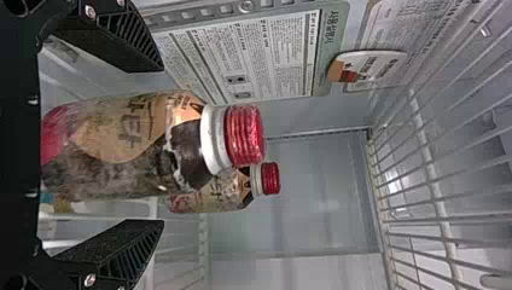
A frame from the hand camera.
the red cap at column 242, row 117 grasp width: 21 millimeters
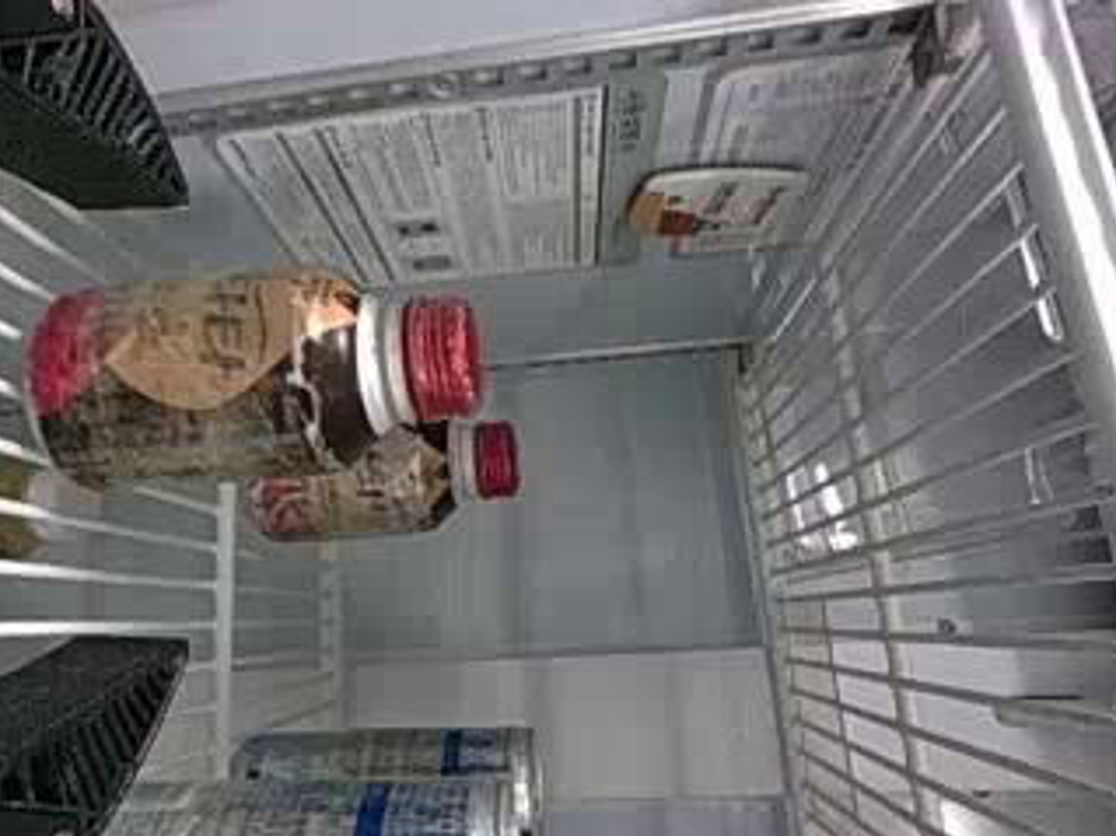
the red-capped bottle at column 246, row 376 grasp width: 60 millimeters
